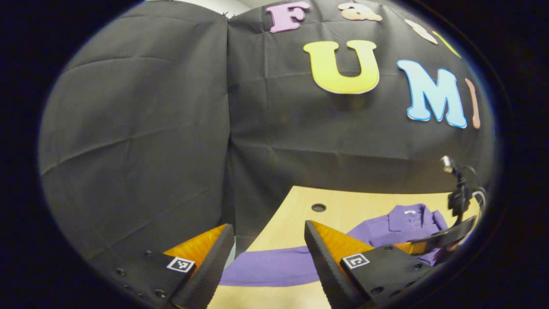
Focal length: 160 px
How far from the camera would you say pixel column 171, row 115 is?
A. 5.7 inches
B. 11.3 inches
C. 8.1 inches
B. 11.3 inches
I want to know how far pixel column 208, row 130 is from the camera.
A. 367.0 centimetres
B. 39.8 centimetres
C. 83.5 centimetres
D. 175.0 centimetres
B. 39.8 centimetres
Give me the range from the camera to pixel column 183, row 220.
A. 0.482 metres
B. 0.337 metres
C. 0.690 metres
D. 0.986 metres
B. 0.337 metres
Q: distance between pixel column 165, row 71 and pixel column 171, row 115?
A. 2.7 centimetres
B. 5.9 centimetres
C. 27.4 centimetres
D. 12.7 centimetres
D. 12.7 centimetres
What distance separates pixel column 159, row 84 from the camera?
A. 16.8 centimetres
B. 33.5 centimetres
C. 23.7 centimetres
C. 23.7 centimetres
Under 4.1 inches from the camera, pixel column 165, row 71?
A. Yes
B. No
B. No
